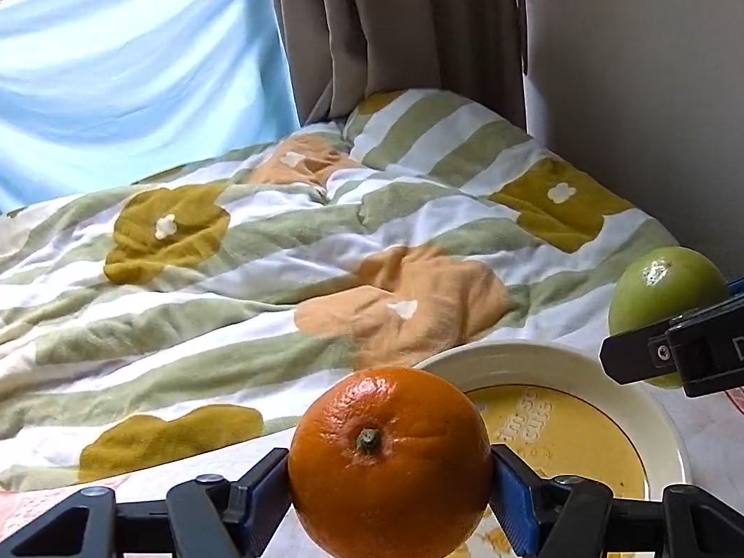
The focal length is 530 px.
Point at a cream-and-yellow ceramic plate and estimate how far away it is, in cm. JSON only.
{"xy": [549, 401], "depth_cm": 34.6}
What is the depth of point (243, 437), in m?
0.58
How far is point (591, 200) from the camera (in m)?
0.81
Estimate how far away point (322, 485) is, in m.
0.12
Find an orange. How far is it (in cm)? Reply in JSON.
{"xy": [388, 455], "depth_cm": 12.3}
